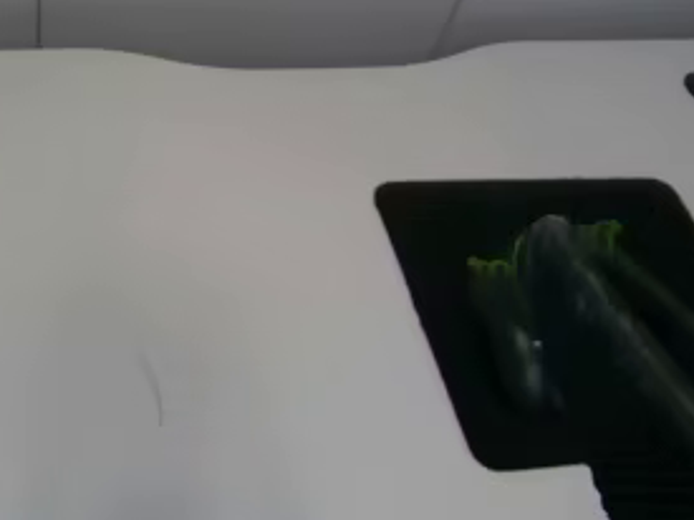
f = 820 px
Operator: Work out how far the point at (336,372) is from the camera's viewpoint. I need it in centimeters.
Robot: 56.1 cm
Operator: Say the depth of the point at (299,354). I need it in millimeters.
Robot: 560 mm
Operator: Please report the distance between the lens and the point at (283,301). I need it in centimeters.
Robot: 58.4 cm
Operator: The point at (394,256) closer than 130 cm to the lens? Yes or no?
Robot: yes
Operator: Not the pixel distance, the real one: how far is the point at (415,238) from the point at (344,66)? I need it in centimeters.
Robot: 26.9 cm
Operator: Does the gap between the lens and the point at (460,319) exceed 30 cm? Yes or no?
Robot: yes
